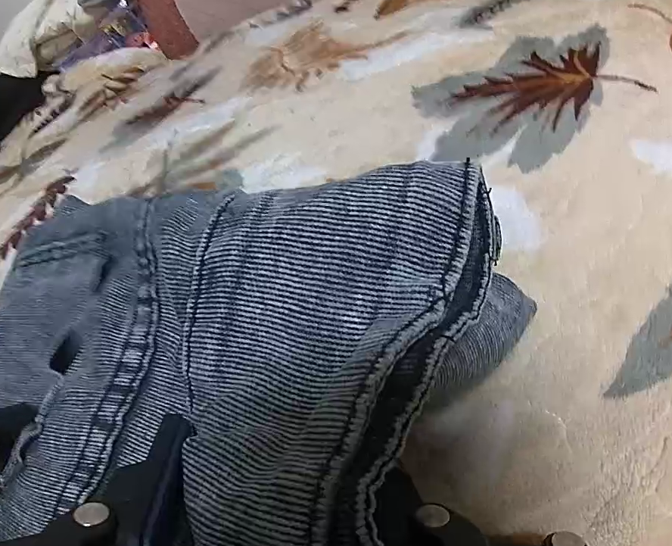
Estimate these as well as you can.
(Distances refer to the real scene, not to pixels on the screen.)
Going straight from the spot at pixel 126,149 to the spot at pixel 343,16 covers 27.2 cm.
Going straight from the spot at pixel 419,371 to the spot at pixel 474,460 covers 5.1 cm.
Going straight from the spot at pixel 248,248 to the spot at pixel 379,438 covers 6.9 cm.
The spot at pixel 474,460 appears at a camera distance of 12.9 cm.
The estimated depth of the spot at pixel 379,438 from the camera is 9.1 cm.
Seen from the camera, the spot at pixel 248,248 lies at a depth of 13.5 cm.
